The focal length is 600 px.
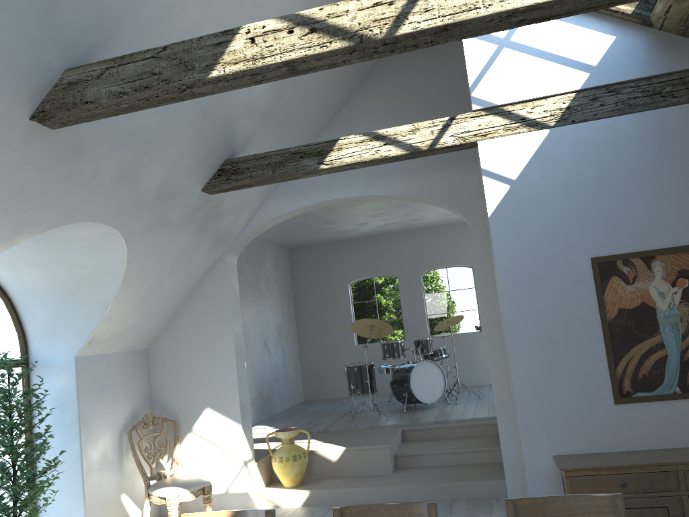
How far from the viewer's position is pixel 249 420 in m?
6.41

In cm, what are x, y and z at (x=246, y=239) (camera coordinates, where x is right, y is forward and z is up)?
(-107, 649, 21)

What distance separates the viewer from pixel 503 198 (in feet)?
14.8

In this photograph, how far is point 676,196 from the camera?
166 inches

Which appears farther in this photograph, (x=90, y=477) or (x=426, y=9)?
(x=90, y=477)

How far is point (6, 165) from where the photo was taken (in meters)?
3.33

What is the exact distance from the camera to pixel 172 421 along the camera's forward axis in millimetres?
6300

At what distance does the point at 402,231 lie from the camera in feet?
36.5

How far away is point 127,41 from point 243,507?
15.3ft

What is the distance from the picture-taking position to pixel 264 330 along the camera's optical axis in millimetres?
9927

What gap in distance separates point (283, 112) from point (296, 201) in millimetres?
1166

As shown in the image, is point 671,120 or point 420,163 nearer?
point 671,120

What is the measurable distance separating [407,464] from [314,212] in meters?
3.60

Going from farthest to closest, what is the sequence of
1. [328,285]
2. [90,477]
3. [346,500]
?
1. [328,285]
2. [346,500]
3. [90,477]

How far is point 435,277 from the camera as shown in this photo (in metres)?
11.1

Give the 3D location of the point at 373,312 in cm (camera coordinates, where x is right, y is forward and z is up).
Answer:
(55, 1130, -103)

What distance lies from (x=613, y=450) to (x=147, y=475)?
426cm

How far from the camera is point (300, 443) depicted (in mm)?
7182

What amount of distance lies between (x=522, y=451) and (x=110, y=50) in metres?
3.82

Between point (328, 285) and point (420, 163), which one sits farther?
point (328, 285)

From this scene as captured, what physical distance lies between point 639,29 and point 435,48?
2.12 metres

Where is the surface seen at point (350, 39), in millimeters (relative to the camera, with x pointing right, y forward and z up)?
(30, 2826, 1037)

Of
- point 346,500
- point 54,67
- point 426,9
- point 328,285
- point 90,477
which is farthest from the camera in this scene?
point 328,285
